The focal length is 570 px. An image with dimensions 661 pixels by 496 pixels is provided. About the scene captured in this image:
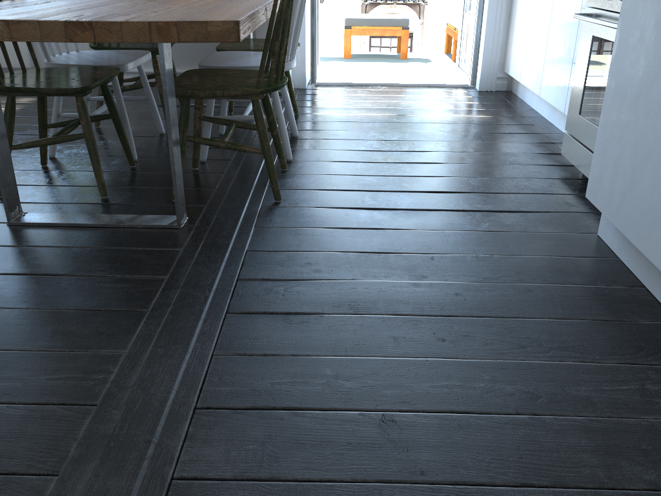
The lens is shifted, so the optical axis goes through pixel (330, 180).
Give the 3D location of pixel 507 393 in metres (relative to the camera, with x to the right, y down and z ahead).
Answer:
(0.39, 0.47, 1.25)

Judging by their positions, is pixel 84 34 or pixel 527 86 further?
pixel 527 86

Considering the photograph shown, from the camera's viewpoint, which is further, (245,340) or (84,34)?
(84,34)

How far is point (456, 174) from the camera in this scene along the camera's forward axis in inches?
99.2

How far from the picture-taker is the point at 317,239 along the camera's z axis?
1.92 meters

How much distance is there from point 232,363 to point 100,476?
372 millimetres

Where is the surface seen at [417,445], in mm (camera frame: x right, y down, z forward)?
(170, 519, 1111)

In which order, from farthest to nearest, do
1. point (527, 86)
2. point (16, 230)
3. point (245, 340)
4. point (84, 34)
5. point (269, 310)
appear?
point (527, 86), point (16, 230), point (84, 34), point (269, 310), point (245, 340)

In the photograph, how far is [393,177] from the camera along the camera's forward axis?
248cm

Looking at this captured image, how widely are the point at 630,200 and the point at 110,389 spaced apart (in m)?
1.45

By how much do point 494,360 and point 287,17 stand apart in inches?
53.7

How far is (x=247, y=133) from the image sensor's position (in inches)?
121

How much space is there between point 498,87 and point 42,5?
3.02 meters

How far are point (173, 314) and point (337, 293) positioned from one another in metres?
0.45

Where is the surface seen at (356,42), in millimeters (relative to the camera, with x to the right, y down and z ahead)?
(558, -2928, 12131)

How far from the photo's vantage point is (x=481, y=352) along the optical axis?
1377 mm

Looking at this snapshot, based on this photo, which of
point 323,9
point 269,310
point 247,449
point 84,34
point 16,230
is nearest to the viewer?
point 247,449

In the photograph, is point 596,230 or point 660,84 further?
point 596,230

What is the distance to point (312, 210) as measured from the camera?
2.14m

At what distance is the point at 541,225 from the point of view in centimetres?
205

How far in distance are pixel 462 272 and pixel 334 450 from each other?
0.78 m

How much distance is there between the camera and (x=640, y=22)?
5.20 feet

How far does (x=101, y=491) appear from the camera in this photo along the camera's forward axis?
101cm
